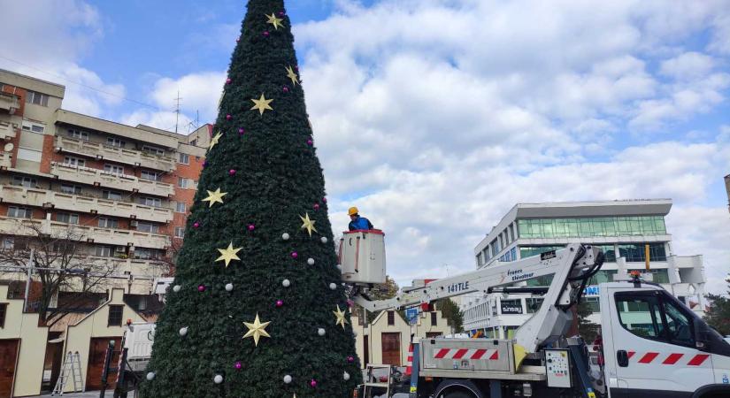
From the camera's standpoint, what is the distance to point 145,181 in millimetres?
47594

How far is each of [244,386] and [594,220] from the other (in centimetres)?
7539

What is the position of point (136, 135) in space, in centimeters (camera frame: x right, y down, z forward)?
(-2209, -612, 4828)

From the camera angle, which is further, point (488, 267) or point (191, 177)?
point (191, 177)

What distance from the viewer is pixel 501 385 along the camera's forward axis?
344 inches

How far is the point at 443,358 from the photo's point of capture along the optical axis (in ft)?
29.7

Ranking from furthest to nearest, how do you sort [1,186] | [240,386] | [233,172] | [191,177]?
[191,177] → [1,186] → [233,172] → [240,386]

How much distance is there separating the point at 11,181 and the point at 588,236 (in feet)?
231

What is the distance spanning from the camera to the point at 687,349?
7.82 metres

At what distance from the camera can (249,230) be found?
8.47 metres

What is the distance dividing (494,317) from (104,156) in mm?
53528

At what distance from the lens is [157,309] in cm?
3148

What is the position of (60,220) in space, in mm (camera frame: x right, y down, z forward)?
(-26021, 1853, 42656)

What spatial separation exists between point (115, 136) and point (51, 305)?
17.4 m

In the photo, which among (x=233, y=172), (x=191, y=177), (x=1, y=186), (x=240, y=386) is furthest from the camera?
(x=191, y=177)

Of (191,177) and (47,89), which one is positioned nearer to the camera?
(47,89)

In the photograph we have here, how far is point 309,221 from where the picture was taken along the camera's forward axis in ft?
29.1

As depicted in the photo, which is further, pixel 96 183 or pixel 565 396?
pixel 96 183

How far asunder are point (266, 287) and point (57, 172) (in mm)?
42050

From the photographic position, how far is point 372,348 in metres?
33.1

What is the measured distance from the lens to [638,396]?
7.90m

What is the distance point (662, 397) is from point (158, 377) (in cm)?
796

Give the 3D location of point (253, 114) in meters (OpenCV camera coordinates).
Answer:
(-2.10, -1.59, 9.41)
